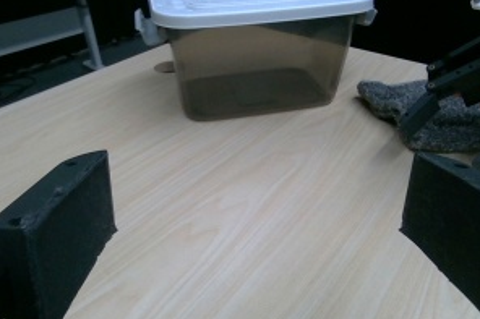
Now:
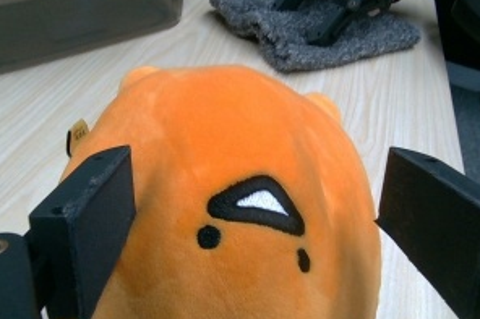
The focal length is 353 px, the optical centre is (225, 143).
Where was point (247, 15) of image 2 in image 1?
[388, 101]
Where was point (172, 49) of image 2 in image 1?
[324, 121]
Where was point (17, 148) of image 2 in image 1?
[213, 168]
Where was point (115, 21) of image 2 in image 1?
[286, 96]
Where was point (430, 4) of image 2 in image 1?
out of view
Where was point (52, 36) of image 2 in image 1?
[244, 101]
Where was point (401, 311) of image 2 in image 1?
out of view
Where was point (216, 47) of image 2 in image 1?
[359, 124]
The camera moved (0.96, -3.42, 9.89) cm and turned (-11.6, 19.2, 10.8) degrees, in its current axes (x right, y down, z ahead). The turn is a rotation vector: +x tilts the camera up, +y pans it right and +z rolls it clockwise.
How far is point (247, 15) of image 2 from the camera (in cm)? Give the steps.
Match in image 1: (388, 101)
Lens distortion: small
Corrected for the turn = (388, 101) rotated by (11.6, -19.2, -10.8) degrees = (248, 14)
Parallax in x = 248 - 247 = 1 px, too small to triangulate
Estimated depth ≈ 31.5 cm
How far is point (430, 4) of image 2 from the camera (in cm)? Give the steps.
Match in image 1: out of view, so can't triangulate
Estimated depth ≈ 40.9 cm
